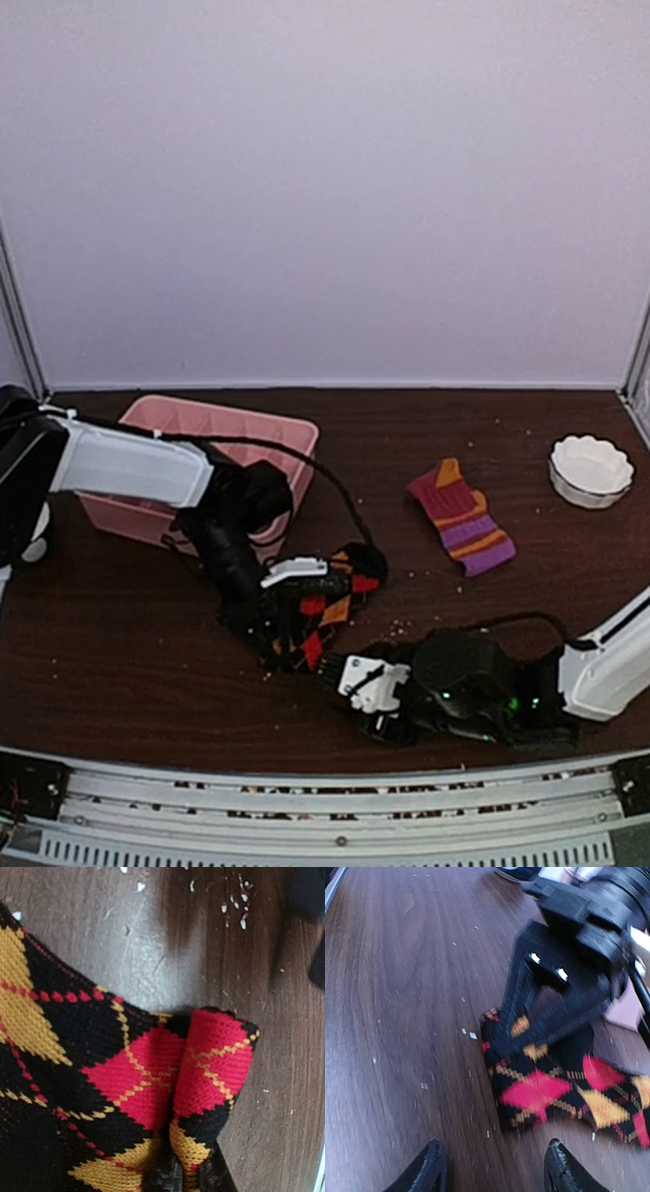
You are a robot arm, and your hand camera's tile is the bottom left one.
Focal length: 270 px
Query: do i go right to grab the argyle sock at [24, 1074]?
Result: nope
